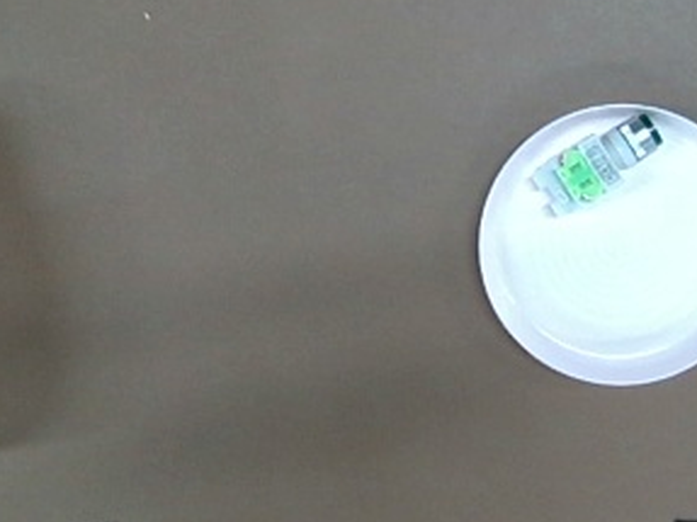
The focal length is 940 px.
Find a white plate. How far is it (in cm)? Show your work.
Pixel: (625, 290)
Edges: (621, 105), (621, 384)
Size in pixels = 384 - 105 = 279 px
Actual size ~ 18.4 cm
Depth = focal length * actual size / size in pixels = 940 * 18.4 / 279 = 62.0 cm
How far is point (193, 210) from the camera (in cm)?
64.4
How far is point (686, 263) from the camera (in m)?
0.62
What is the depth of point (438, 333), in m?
0.64
